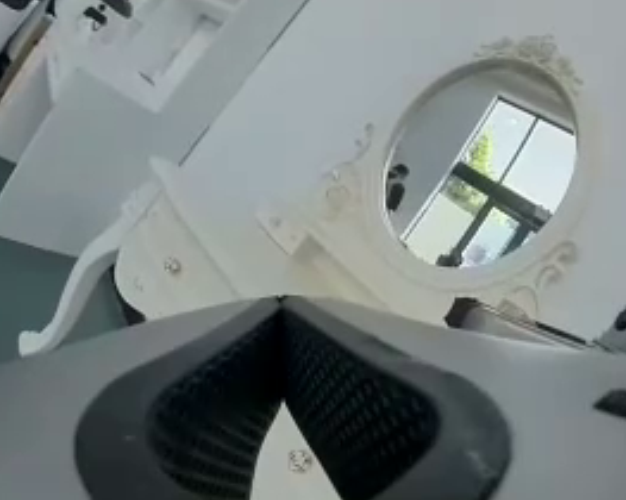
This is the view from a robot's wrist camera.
Prompt: Let me know the depth of the surface at (277, 170).
Response: 47.1 inches

Prompt: Report the depth difference of the surface at (8, 22) with respect to the surface at (455, 179).
Response: 21.6 inches

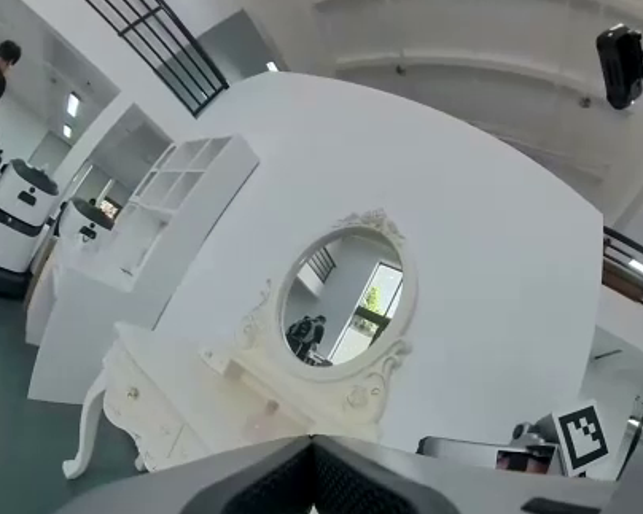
Prompt: Let me know the depth of the surface at (403, 301).
Response: 31.0 inches

Prompt: Report the depth difference of the surface at (118, 204) with respect to the surface at (519, 411).
Response: 201.3 inches

